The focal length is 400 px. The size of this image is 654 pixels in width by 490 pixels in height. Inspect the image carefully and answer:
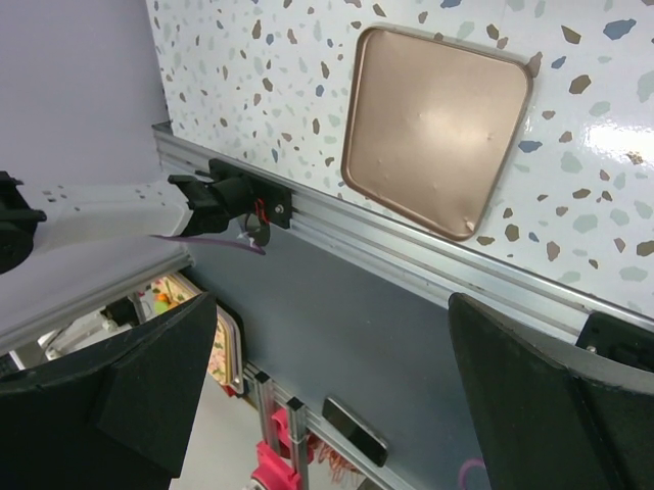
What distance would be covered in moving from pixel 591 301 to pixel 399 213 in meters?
0.22

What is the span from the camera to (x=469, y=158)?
40.0 cm

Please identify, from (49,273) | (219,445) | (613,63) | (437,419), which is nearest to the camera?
(613,63)

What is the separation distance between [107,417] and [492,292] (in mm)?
429

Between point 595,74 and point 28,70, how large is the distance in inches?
29.82

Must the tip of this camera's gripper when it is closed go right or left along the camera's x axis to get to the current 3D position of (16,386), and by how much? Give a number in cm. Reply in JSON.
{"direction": "left", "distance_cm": 4.8}

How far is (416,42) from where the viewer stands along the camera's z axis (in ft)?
1.27

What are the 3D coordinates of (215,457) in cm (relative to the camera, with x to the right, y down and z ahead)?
(-68.9, 118.8, 229.0)

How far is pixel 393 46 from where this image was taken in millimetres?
405

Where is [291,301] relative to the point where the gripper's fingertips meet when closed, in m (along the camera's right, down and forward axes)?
(-0.077, 0.074, 0.582)

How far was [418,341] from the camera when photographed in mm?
554

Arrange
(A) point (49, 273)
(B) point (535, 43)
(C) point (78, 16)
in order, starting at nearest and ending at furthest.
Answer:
(B) point (535, 43) → (C) point (78, 16) → (A) point (49, 273)

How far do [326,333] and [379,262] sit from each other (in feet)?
0.70

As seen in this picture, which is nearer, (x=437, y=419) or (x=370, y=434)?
(x=437, y=419)

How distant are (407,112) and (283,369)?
2.052ft

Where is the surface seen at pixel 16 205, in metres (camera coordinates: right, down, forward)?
(-0.294, -0.042, 0.367)

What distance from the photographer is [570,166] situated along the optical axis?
34.5 cm

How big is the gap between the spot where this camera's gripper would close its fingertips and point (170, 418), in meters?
0.07

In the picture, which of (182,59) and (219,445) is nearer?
(182,59)

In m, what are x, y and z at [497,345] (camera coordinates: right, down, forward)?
(0.042, 0.025, 0.104)

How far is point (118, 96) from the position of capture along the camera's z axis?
729 mm

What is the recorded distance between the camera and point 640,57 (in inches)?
11.32

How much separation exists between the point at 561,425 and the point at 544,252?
1.174 ft

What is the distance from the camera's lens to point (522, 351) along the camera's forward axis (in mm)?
90

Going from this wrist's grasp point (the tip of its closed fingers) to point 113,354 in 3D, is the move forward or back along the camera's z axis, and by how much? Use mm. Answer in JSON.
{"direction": "back", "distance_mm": 63}

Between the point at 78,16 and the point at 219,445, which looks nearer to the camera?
the point at 78,16

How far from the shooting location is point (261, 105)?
57.5cm
